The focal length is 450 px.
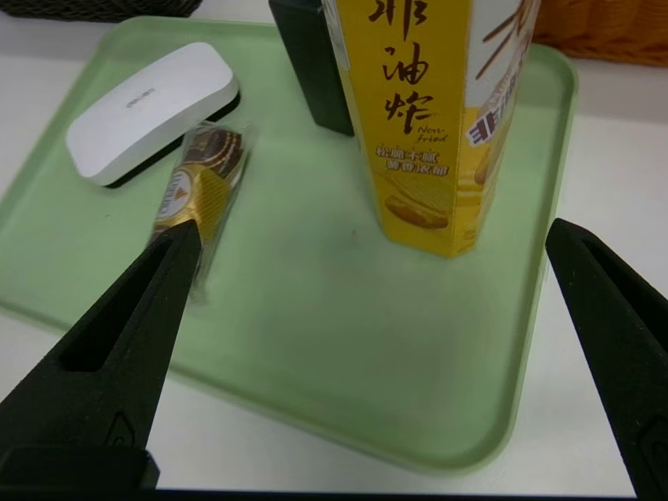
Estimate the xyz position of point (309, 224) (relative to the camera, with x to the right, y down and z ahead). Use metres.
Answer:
(-0.015, -0.017, 0.289)

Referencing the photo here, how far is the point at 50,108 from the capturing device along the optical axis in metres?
0.394

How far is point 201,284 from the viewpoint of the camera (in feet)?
0.945

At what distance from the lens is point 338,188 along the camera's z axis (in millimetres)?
295

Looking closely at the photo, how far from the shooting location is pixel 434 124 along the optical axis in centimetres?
15.3

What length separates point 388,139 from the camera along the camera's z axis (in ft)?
0.571

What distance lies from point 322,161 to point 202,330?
13.5 centimetres

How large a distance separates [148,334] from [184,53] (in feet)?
1.013

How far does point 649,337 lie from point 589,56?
280 millimetres

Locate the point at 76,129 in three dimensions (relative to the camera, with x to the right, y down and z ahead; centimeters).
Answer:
(-19.1, -8.9, 33.2)

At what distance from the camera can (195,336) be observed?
276mm

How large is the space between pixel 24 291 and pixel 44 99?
0.189 meters

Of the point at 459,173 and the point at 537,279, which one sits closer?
the point at 459,173

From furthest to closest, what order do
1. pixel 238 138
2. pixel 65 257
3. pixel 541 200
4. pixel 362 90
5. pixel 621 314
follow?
pixel 65 257, pixel 238 138, pixel 541 200, pixel 362 90, pixel 621 314

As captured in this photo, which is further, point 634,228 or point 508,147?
point 508,147

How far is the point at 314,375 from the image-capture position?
25.1 centimetres

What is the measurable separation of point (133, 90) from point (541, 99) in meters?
0.282

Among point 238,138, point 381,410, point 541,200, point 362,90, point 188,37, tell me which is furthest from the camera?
point 188,37

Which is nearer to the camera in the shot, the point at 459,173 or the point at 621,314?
the point at 621,314

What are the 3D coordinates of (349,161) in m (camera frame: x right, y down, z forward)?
(0.010, -0.060, 0.303)

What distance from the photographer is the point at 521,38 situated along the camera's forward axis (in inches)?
5.34

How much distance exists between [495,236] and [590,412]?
0.102 m

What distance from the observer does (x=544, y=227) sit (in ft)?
0.830
